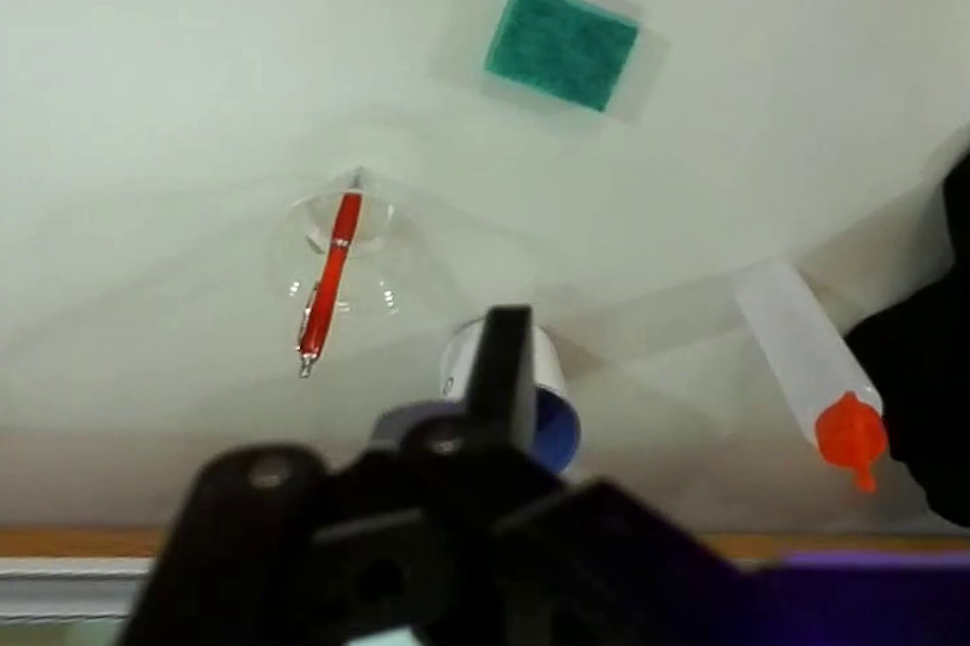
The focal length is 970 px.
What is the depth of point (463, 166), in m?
0.646
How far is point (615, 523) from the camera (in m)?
0.092
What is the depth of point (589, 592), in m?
0.084
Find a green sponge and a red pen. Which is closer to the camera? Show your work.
Green sponge: pixel (564, 41), depth: about 60.3 cm
Red pen: pixel (321, 304), depth: about 67.0 cm
Comparison: 60.3 < 67.0
Closer to the camera: green sponge
